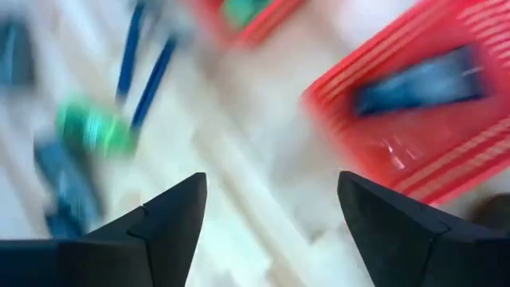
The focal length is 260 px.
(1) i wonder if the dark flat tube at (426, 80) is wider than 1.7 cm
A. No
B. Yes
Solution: B. Yes
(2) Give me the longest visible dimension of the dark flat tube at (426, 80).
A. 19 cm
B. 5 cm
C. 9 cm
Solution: C. 9 cm
